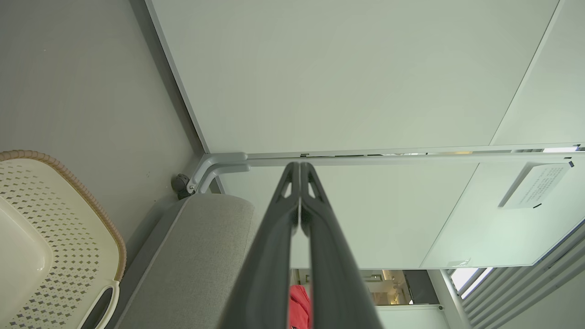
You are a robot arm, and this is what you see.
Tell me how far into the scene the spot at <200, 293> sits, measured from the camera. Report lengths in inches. 18.9 in
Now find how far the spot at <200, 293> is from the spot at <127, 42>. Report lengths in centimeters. 68.9 cm
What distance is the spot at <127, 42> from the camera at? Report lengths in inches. 24.2 in
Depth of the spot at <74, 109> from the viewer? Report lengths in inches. 18.6 in
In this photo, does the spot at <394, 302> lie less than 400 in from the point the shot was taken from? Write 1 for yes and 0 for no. 1
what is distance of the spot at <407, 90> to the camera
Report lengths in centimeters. 73.6 cm
